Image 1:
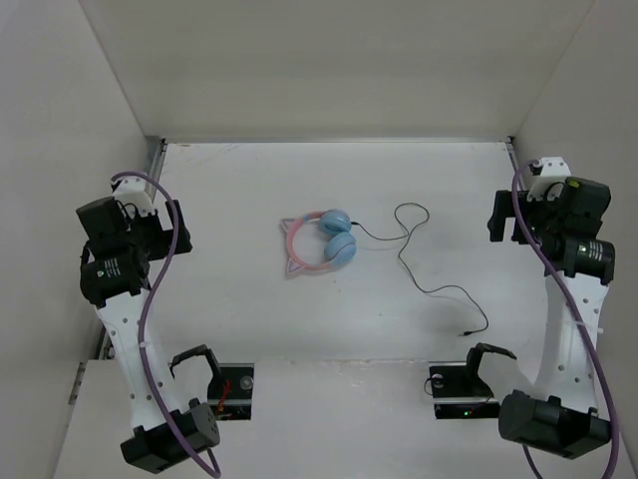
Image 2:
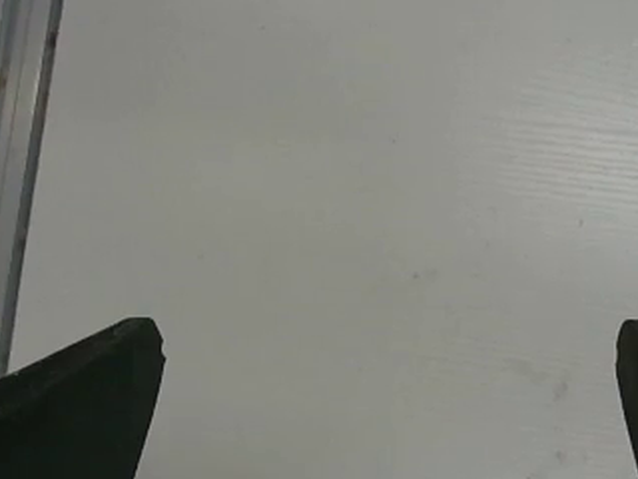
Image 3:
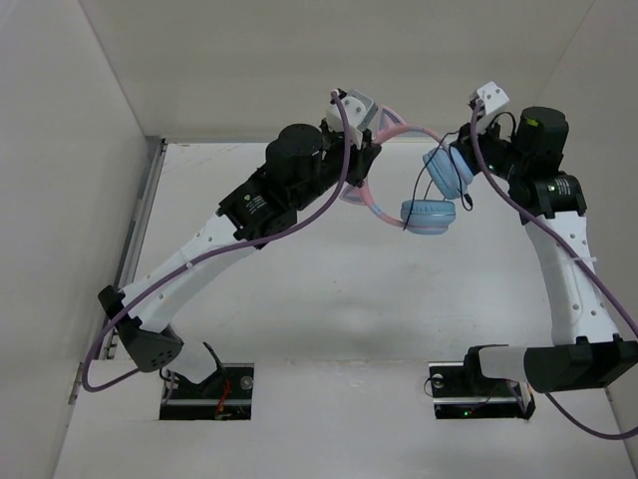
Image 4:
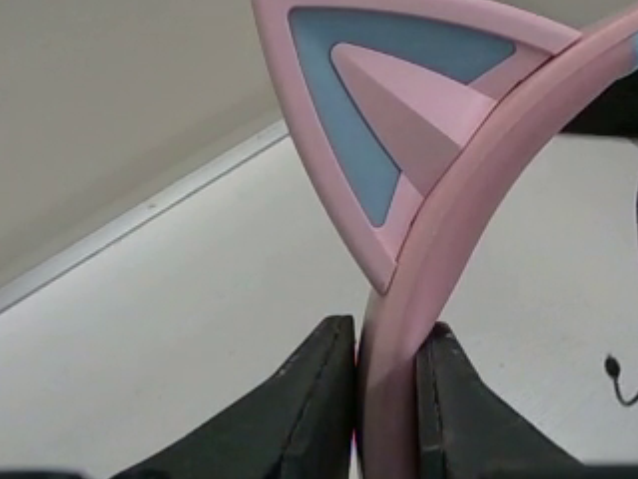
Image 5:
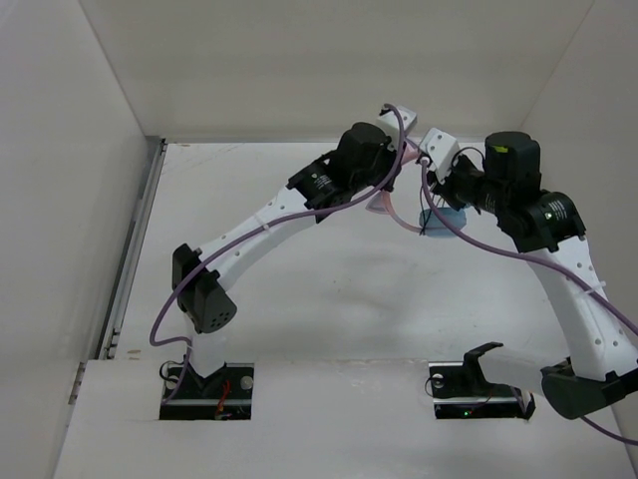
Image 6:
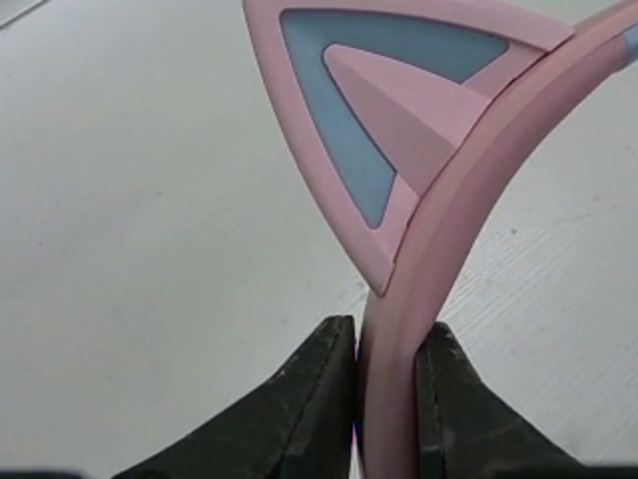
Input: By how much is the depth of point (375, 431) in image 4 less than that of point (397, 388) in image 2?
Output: 0.270 meters
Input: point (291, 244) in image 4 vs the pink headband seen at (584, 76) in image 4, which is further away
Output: Point (291, 244) in image 4
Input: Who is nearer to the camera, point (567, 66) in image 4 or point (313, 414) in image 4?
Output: Point (313, 414) in image 4
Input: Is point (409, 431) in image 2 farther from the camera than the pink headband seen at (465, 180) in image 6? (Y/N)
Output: Y
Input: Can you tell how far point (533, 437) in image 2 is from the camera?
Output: 0.394 meters
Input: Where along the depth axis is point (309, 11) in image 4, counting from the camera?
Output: 0.131 meters
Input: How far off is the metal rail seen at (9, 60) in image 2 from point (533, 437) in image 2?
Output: 0.339 meters
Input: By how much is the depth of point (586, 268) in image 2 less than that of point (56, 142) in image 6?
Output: 0.122 meters
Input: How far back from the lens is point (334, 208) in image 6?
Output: 0.125 meters
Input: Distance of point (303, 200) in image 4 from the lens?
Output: 0.747 meters
